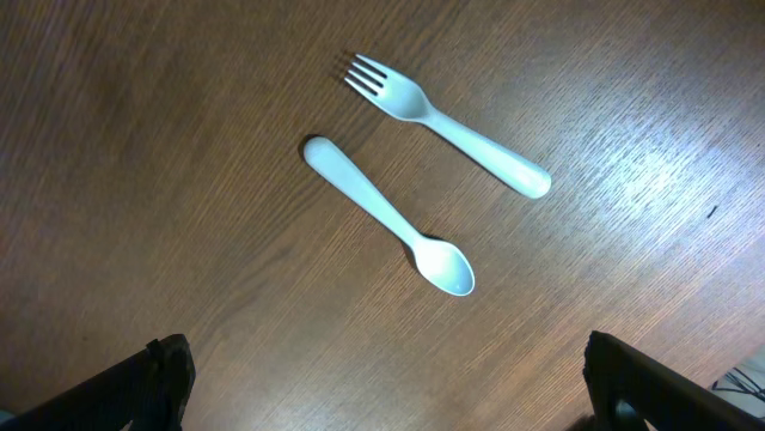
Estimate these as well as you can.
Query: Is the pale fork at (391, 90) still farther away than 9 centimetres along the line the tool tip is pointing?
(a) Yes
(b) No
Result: a
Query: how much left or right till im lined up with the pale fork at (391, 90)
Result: Right 0.7 centimetres.
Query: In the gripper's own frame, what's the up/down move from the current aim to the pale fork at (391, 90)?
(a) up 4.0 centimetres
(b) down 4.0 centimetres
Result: a
